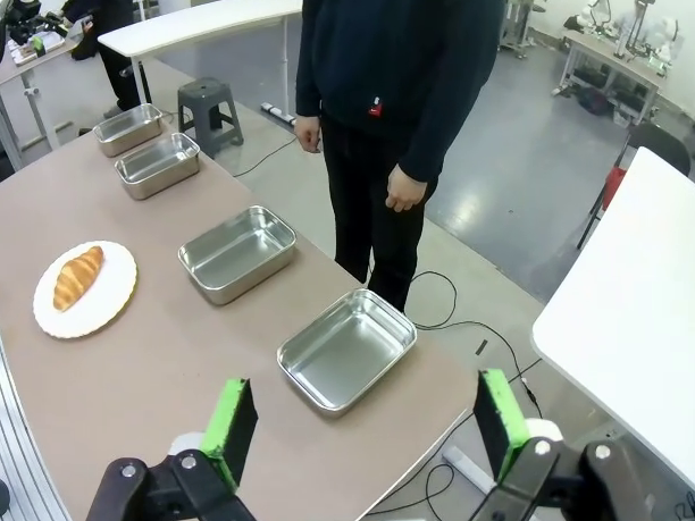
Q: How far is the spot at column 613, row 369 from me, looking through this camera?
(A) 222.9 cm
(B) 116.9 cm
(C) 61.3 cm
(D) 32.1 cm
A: (C)
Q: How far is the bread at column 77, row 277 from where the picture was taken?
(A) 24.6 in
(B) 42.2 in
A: (A)
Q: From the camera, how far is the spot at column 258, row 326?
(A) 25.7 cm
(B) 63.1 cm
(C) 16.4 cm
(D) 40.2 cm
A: (B)
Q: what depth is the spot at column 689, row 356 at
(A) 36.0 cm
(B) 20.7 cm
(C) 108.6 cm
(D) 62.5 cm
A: (D)
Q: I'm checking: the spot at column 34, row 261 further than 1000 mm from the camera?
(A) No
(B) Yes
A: (A)
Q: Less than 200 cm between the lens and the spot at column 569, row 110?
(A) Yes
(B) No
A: (B)
